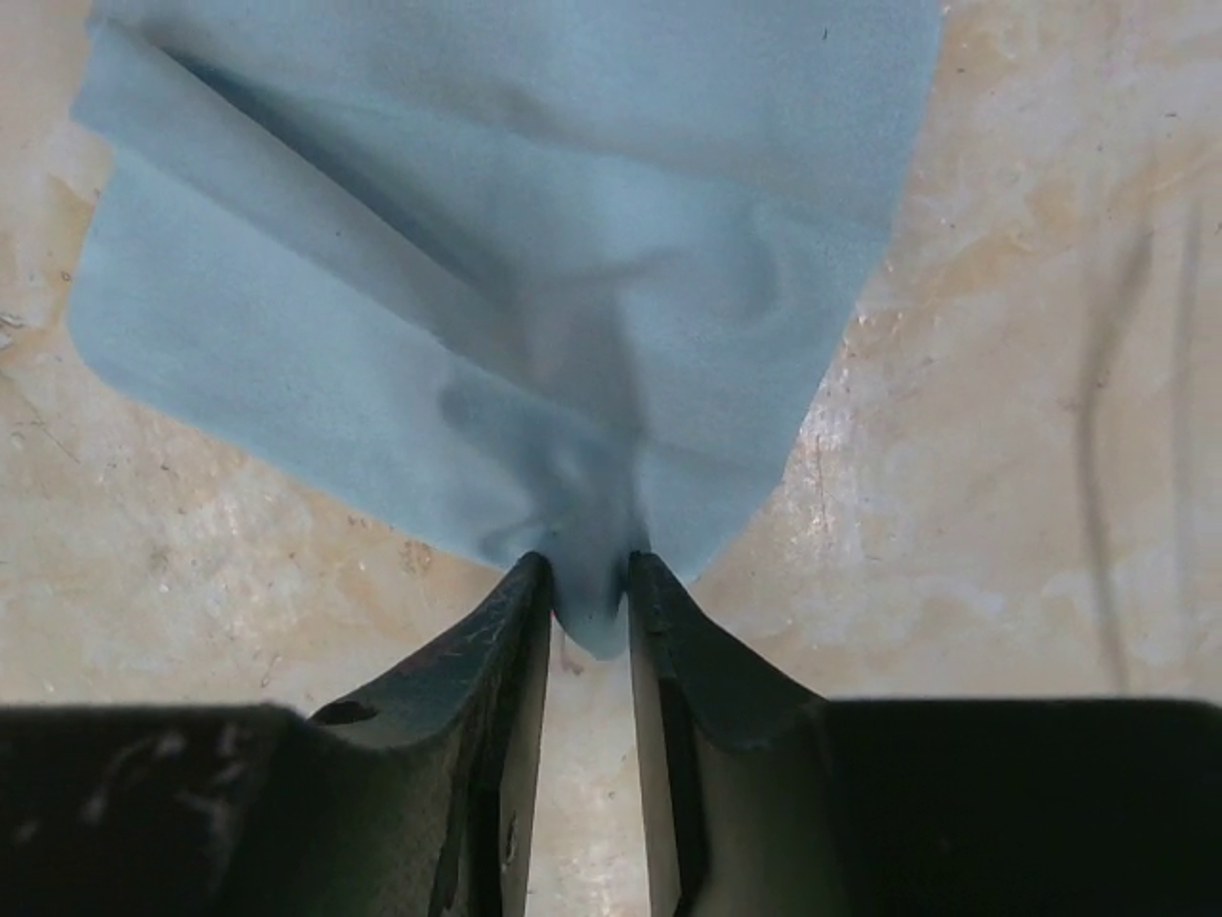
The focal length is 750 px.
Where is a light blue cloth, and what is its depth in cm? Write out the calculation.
Pixel: (510, 272)
Edge pixels: (71, 327), (841, 327)
Apparent size = 841 - 71 = 770 px
Actual size ≈ 14.1 cm
Depth = focal length × actual size / apparent size = 750 × 14.1 / 770 = 13.7 cm
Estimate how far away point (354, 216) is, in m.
0.129
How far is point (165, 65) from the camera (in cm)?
12.1
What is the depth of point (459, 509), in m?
0.146
